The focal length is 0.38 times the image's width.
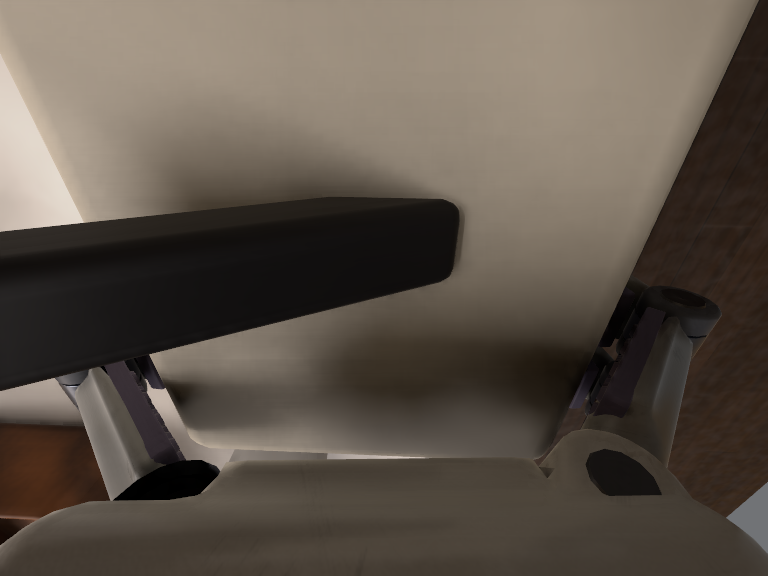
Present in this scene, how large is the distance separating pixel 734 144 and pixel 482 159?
1.139 m

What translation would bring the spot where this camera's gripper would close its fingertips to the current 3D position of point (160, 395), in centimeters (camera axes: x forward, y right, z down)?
(4.4, -12.3, 6.4)

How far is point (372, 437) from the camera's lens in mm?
77

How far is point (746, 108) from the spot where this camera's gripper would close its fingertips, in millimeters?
1094

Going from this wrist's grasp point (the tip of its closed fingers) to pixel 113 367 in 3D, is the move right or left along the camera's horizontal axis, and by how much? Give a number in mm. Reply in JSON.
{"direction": "left", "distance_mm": 62}

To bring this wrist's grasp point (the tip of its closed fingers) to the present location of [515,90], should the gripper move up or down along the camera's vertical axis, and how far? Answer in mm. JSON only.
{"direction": "up", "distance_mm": 22}

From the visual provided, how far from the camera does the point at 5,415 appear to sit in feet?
0.623

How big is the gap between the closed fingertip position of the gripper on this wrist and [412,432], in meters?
0.068

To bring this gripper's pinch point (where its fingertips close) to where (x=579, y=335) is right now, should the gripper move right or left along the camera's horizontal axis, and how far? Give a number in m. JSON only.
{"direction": "right", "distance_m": 0.039}

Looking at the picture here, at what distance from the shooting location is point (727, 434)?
128.5cm

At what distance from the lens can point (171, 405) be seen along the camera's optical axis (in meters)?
0.179

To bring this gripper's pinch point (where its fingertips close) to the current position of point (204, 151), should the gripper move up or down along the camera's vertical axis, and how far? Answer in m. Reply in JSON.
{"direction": "up", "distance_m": 0.016}

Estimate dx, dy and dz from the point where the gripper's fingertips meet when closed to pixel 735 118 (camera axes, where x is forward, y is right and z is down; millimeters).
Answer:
(594, 818, -390)

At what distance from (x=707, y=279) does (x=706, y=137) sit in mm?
431

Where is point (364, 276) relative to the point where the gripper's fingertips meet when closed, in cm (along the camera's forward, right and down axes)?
(-8.7, -0.1, 0.2)

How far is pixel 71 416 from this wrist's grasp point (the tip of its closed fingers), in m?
0.211

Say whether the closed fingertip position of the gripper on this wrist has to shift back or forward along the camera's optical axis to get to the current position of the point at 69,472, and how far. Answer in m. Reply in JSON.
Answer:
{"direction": "forward", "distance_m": 0.034}

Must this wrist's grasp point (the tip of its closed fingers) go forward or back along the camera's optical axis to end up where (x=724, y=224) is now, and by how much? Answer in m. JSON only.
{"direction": "forward", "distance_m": 0.719}

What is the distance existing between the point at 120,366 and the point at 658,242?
46.21 inches

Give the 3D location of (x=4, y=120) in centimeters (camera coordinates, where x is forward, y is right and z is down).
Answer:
(10.6, -12.9, -5.7)
